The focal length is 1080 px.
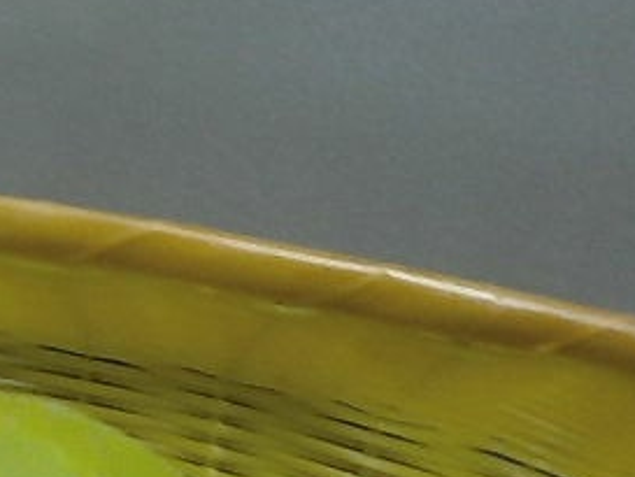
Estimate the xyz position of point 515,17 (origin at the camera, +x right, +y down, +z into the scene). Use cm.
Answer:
(4.9, -5.5, 28.0)

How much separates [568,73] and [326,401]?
10.2cm

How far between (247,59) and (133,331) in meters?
0.079

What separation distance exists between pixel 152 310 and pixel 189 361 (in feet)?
0.110

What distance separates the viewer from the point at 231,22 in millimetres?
276

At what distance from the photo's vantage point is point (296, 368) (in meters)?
0.248

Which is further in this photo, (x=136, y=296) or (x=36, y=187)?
(x=36, y=187)

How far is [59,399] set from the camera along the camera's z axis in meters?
0.263

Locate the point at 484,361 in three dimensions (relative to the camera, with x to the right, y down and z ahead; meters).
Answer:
(0.033, 0.025, 0.220)

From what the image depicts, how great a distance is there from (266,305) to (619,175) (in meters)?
0.112

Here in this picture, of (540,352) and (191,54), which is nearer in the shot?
(540,352)

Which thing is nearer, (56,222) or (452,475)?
(56,222)

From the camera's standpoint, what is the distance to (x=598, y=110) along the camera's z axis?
0.281 m

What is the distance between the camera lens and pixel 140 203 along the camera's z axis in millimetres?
275

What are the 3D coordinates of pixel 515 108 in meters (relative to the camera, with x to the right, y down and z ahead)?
(0.049, -0.033, 0.280)

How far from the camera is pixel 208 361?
10.04 inches

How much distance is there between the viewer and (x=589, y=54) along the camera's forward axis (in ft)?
0.921

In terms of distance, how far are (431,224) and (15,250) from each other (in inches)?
4.47

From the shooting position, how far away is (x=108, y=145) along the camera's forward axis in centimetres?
27.5

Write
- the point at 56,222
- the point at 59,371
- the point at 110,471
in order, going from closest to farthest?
the point at 110,471
the point at 56,222
the point at 59,371

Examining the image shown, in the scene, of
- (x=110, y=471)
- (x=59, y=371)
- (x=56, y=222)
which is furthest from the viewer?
(x=59, y=371)

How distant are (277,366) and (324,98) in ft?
0.236

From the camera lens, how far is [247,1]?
10.89 inches
